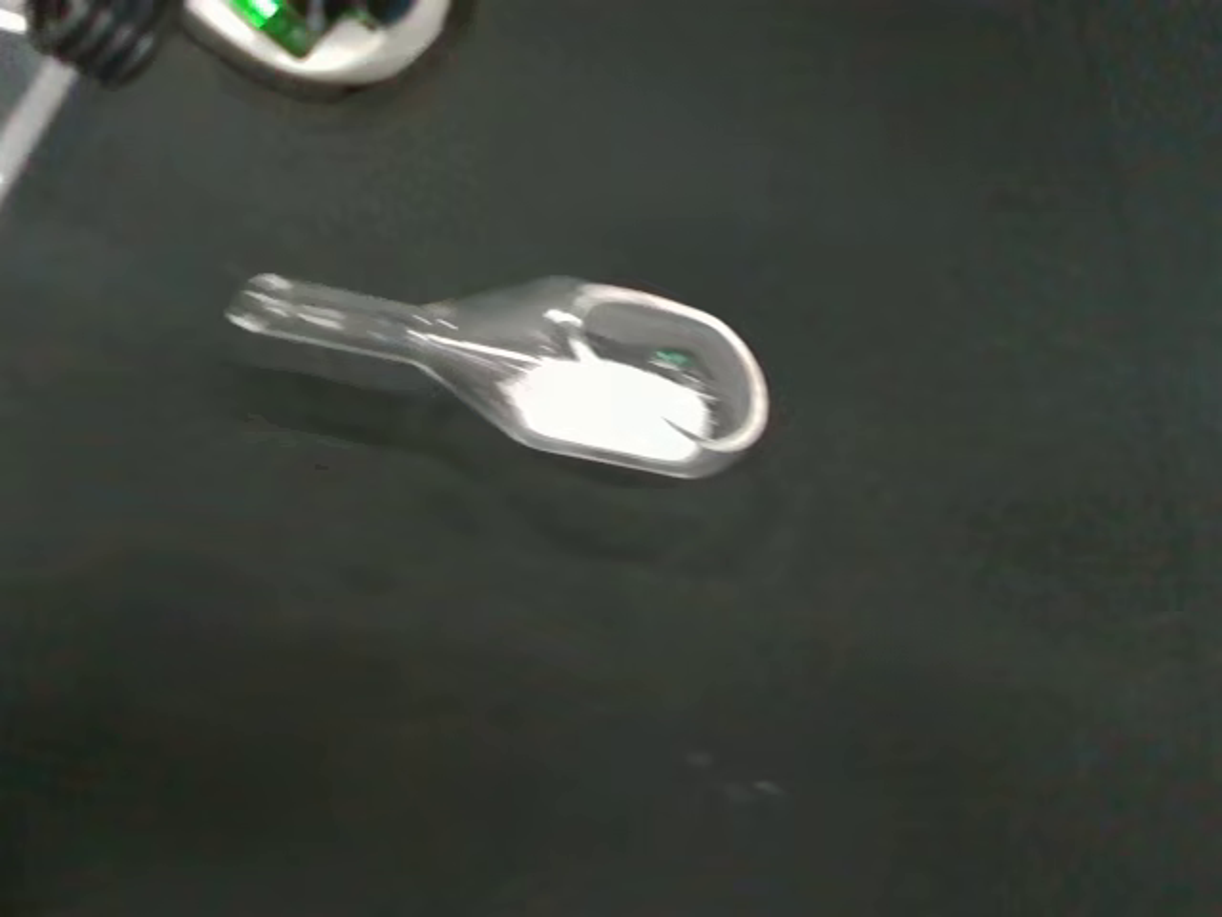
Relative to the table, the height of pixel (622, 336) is 0.8 inches.
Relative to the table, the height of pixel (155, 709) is 0.0 inches.
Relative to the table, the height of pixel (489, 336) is 0.8 inches.
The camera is 8.1 inches above the table.
